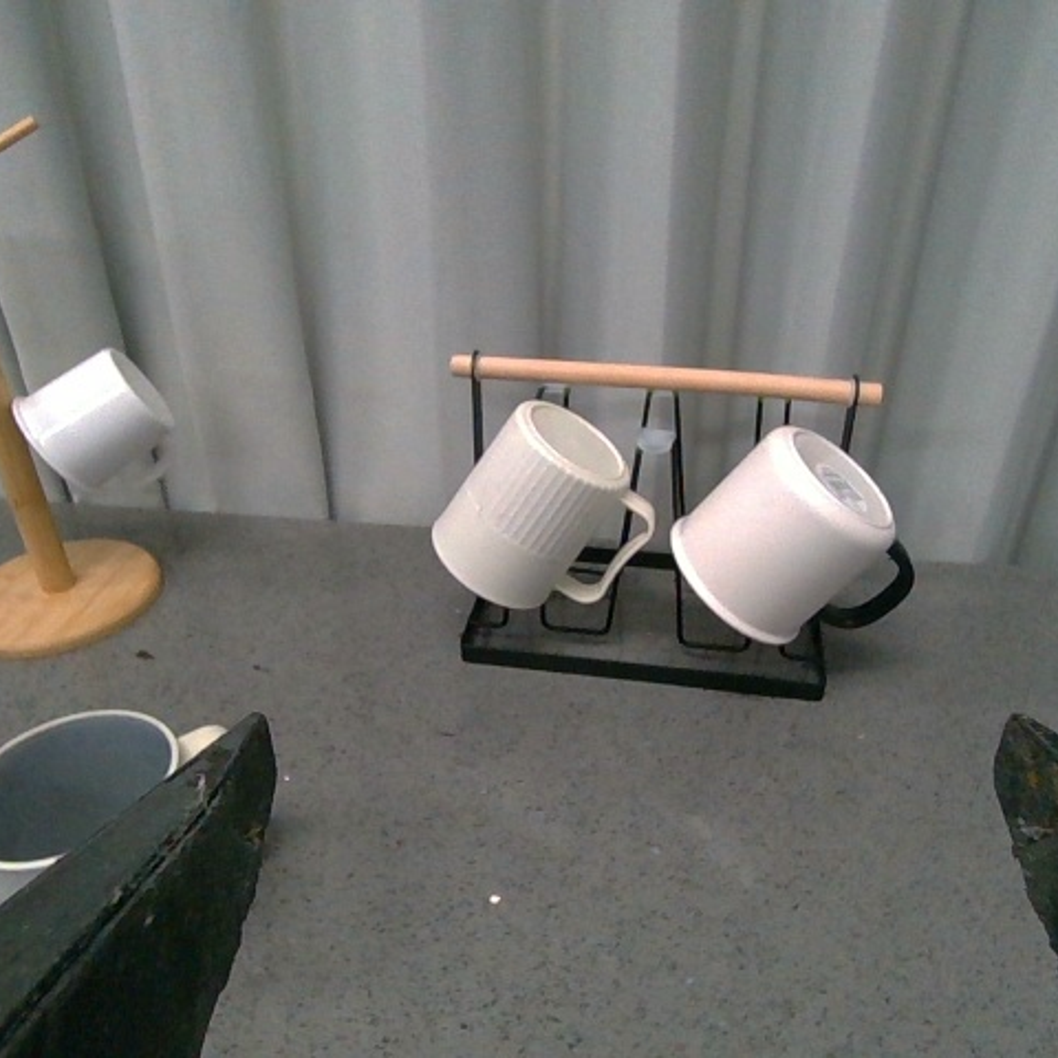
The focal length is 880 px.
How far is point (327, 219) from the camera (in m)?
0.596
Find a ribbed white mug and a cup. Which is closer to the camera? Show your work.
Ribbed white mug: pixel (534, 514), depth ≈ 47.9 cm
Cup: pixel (62, 790), depth ≈ 37.6 cm
Compare the depths: 37.6 < 47.9
Closer to the camera: cup
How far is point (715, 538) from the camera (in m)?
0.477
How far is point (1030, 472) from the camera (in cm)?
64.1
